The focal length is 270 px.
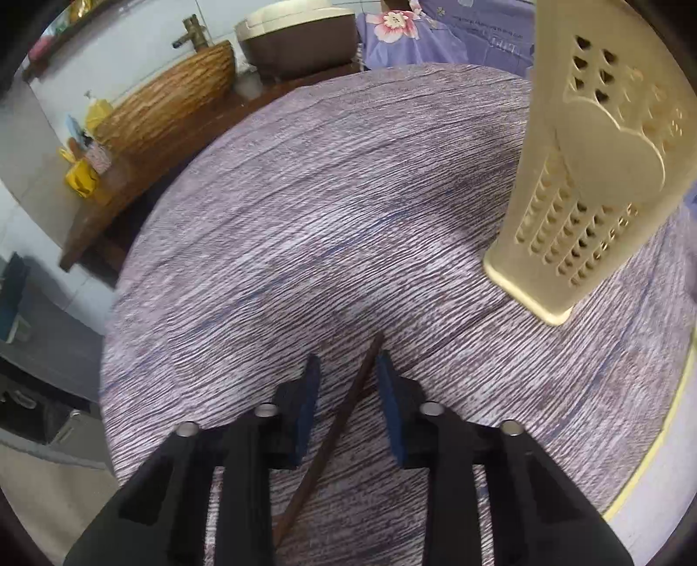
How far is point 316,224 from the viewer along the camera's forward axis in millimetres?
196

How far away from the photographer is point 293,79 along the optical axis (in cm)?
40.4

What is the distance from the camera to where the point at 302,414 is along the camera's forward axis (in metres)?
0.085

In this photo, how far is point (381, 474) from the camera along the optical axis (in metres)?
0.112

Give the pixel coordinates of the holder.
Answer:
(584,186)

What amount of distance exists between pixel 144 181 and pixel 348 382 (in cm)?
51.7

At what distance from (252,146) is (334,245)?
210 mm

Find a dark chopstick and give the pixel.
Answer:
(335, 428)

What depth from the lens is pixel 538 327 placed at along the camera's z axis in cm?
13.5

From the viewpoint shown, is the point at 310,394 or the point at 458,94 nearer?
the point at 310,394

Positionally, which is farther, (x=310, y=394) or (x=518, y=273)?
(x=518, y=273)

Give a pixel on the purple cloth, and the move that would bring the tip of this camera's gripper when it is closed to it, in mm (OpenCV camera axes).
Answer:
(330,209), offset (-14, -100, 72)

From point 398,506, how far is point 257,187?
0.895 ft

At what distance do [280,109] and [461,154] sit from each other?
11.20 inches

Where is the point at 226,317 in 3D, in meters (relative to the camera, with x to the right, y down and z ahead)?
(-0.084, 0.017, 0.168)

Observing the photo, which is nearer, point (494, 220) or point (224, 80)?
point (494, 220)

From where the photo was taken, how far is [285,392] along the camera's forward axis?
95mm

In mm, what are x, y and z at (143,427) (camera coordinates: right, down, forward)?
(-151, 100, 133)

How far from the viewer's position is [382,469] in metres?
0.113

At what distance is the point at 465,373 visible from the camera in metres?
0.131
